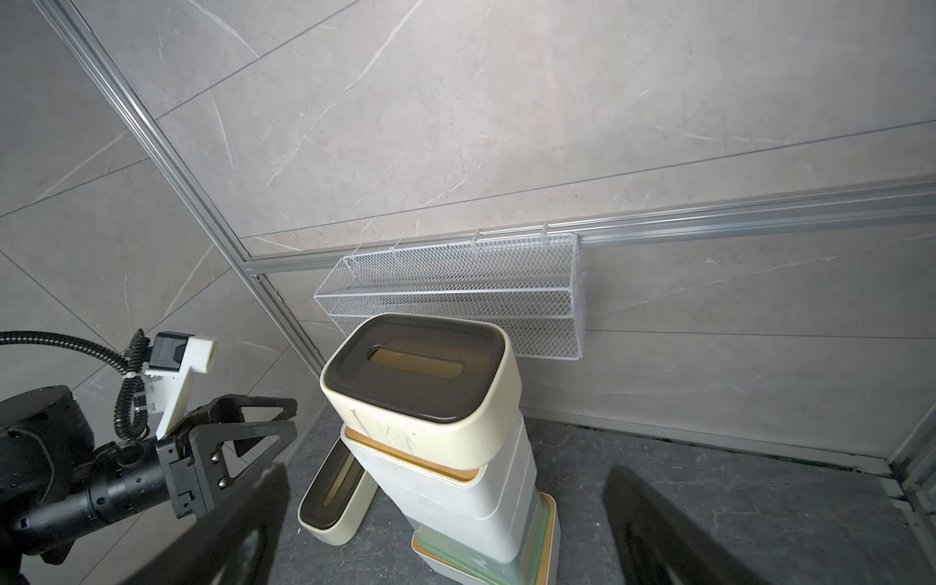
The depth of the dark lid @ (x=417, y=366) is 0.321 m.
With the gripper as reference, the dark lid @ (x=417, y=366) sits to the left.
